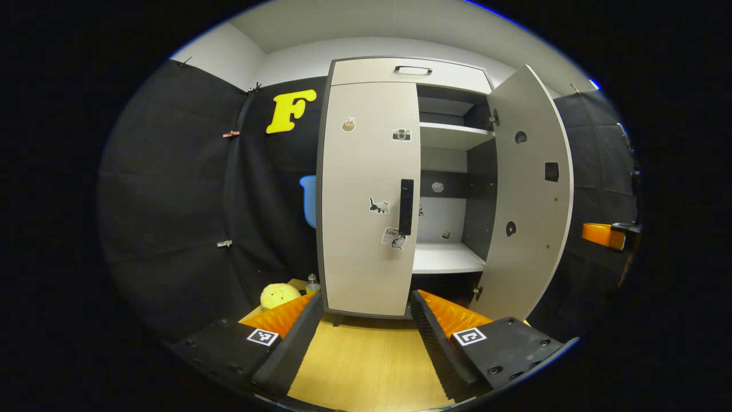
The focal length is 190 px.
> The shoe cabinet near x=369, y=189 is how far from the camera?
45.0 centimetres
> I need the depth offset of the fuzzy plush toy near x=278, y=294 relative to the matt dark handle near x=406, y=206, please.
22.5 centimetres
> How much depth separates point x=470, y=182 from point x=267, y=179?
23.6 centimetres
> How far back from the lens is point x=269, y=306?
58.8 centimetres
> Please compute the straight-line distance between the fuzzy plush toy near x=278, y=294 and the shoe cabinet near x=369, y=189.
63.1 centimetres
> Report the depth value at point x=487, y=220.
49.5 centimetres
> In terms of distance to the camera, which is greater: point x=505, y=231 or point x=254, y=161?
point x=254, y=161
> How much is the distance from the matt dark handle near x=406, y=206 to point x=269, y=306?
70.9 centimetres
